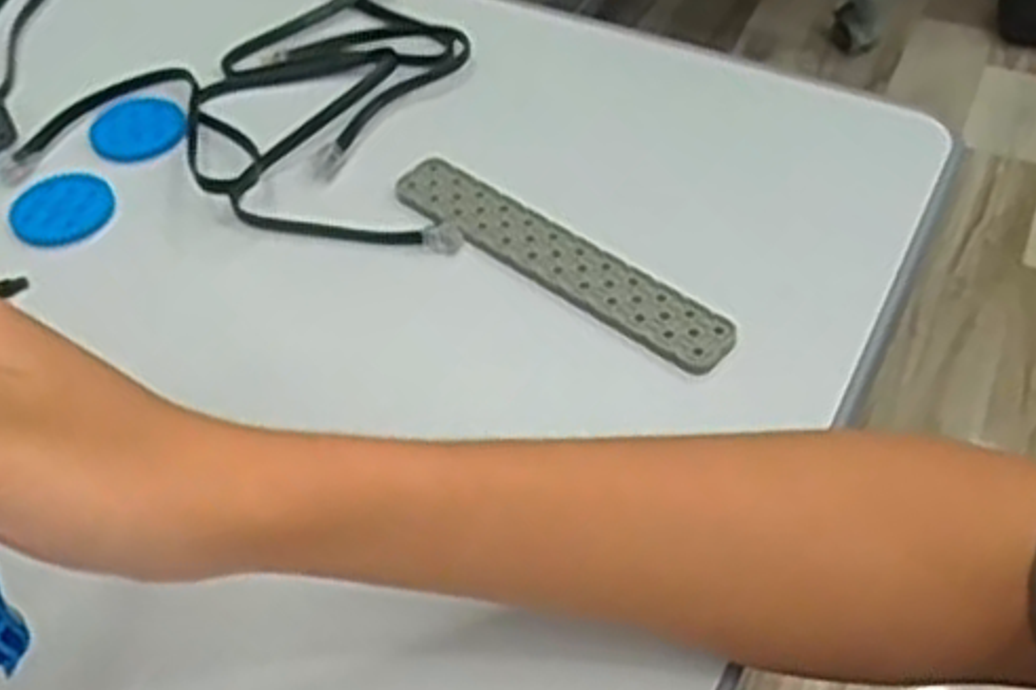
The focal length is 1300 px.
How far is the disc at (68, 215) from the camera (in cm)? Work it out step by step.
Endpoints: (9, 225), (114, 195)
Real size ≈ 4.3 cm
Size in the image = √((114 - 9)² + (225 - 195)²) = 109 px
Depth = focal length × real size / size in the image = 1300 × 4.3 / 109 = 51.3 cm
